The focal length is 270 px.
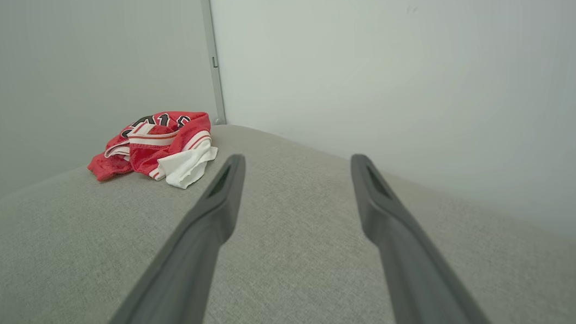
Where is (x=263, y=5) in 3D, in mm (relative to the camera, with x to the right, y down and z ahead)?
(-69, -431, 707)

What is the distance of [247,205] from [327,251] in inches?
4.71

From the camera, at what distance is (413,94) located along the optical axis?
0.52 metres

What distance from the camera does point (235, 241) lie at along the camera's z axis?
286 millimetres

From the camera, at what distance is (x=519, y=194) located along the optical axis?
0.46 metres

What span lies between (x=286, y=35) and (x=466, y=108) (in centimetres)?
46.5

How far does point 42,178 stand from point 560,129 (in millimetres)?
1090

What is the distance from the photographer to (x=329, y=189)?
1.225 feet

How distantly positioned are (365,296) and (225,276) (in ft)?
0.41

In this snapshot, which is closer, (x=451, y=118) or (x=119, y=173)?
(x=119, y=173)

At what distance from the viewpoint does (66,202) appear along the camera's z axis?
36.8cm

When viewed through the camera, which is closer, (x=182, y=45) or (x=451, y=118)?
(x=451, y=118)

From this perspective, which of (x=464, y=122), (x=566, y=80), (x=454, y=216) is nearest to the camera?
(x=454, y=216)

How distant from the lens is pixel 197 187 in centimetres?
37.9

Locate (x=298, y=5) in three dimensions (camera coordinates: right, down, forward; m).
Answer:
(0.026, -0.388, 0.631)

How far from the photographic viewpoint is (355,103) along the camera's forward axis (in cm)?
62.0

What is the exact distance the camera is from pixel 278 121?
2.697 feet

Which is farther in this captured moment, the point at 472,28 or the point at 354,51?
the point at 354,51

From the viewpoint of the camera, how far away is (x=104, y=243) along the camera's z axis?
0.966ft

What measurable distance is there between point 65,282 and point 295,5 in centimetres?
67.6

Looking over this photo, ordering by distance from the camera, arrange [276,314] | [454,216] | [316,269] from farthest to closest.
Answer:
[454,216] > [316,269] > [276,314]

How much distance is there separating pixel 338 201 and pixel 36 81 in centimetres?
73.5

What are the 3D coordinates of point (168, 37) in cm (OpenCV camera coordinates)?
(-35.9, -37.5, 78.0)
